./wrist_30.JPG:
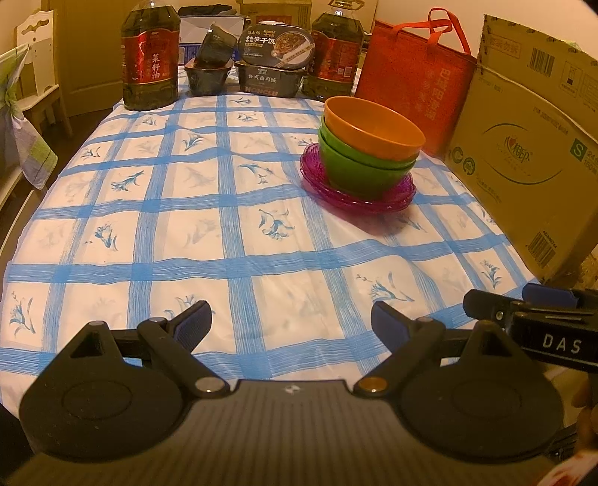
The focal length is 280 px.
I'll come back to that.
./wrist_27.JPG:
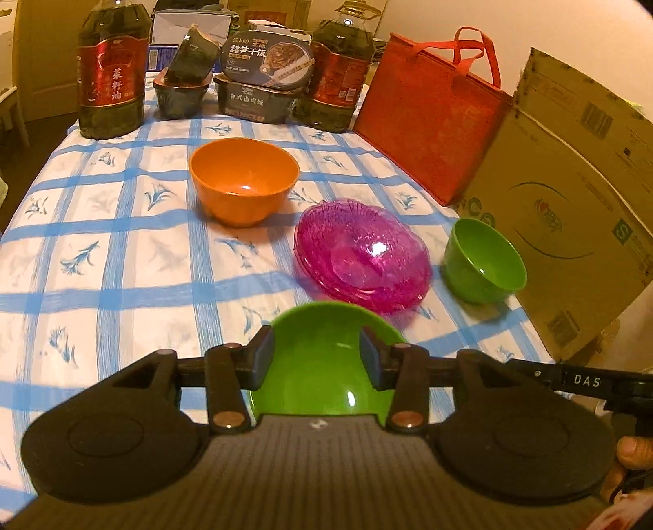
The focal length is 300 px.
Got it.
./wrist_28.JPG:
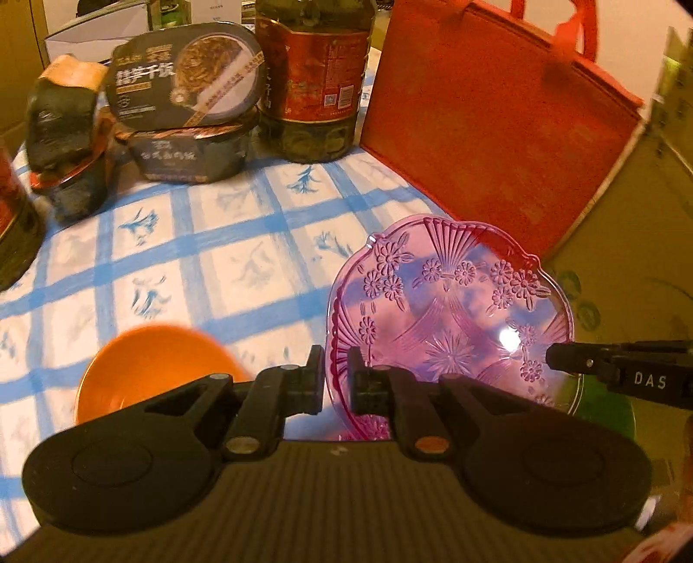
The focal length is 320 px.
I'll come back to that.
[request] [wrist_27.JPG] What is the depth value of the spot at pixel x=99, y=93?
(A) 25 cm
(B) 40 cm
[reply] B
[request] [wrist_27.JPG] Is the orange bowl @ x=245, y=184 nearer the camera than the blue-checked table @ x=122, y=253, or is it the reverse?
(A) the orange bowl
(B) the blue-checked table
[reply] B
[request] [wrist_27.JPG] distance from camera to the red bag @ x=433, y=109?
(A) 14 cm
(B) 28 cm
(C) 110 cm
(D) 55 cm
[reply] D
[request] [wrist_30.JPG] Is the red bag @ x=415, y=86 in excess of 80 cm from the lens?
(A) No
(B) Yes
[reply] A
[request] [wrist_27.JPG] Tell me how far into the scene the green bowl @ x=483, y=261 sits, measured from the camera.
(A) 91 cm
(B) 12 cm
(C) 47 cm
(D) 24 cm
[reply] C
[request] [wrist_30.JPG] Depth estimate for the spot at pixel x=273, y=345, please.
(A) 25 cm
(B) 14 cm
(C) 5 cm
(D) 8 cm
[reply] A
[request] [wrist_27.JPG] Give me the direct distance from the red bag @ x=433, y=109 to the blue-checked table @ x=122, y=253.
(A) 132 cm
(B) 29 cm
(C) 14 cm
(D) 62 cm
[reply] D
